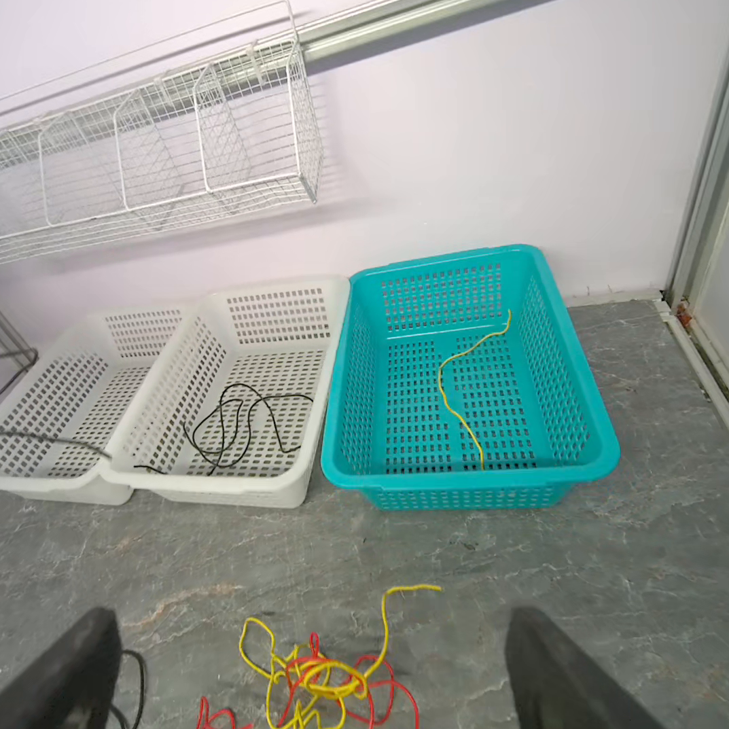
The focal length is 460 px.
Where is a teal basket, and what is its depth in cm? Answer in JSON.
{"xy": [401, 453], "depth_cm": 56.2}
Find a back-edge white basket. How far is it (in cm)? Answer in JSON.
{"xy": [257, 334], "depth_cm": 76.1}
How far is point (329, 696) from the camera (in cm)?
40.4
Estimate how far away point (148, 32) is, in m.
0.560
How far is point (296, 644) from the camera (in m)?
0.448
